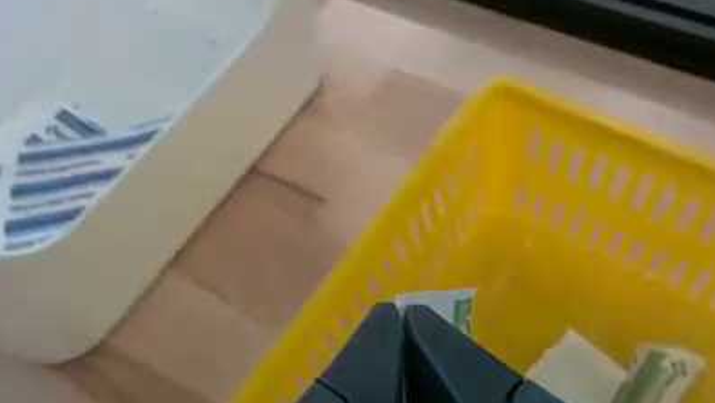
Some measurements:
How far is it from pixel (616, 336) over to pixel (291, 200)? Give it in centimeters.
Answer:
Around 13.1 cm, point to point.
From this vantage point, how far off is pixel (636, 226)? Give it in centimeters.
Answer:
I'd say 18.7 cm.
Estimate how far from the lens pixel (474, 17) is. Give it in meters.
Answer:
The camera is 0.286 m from pixel (474, 17).
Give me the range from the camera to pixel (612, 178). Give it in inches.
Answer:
Roughly 7.2 in.
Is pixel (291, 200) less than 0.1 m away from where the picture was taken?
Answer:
No.
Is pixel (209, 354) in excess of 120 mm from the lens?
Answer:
Yes.
